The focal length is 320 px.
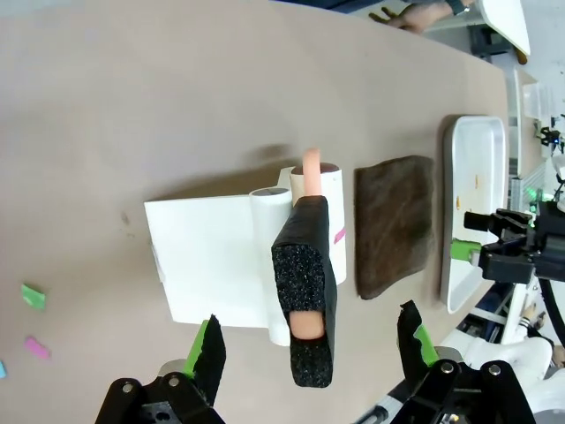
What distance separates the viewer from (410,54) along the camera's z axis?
38.0 cm

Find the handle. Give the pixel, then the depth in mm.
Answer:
(307, 325), 138 mm

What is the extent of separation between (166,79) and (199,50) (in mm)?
36

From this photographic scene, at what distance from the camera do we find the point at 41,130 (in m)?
0.169

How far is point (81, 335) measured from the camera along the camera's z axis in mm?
205

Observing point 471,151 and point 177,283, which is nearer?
point 177,283

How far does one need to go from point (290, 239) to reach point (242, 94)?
0.170 meters

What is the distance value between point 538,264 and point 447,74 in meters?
0.332

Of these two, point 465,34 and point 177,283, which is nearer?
point 177,283

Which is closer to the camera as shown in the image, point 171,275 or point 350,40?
point 171,275

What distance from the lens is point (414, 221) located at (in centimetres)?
41.1

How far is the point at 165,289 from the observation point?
0.240 m

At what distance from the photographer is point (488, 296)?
194.0cm

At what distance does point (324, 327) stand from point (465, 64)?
57.8 cm

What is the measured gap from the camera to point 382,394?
491mm

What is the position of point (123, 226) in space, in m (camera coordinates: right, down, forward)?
(-0.117, 0.007, 0.216)

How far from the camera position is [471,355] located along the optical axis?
699 mm

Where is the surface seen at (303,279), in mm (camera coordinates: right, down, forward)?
(9, 26, 131)
